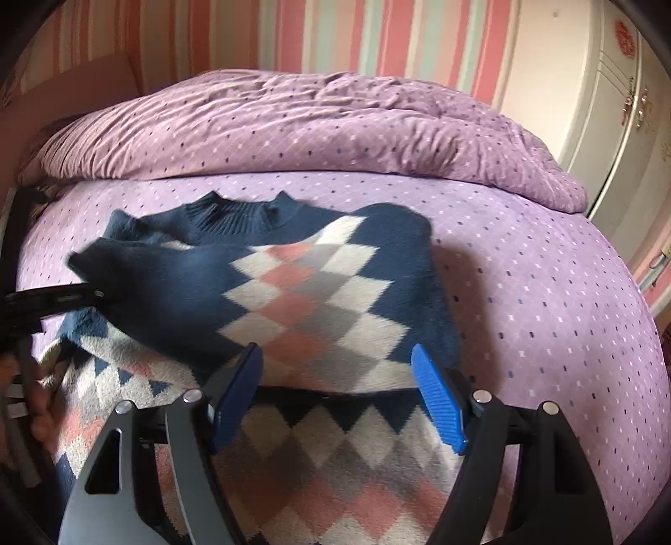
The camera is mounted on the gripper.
- is the spot at pixel <232, 257> more distant from the lens than the spot at pixel <188, 370>
= Yes.
- Order the spot at pixel <351, 276> and the spot at pixel <210, 162> by distance to the camera: which is closest?
= spot at pixel <351, 276>
- How far do you reckon the spot at pixel <427, 334> is from the spot at pixel <232, 257> in cm?
= 20.6
- Measure the spot at pixel <210, 162> to the spot at pixel <357, 383>, straight line. [cm]
= 46.5
- Can you estimate how far the spot at pixel <351, 276> is from the spot at pixel <513, 425> in cm?
= 18.6
- How far from the camera would you say the spot at pixel <427, 334> is in cm?
= 19.6
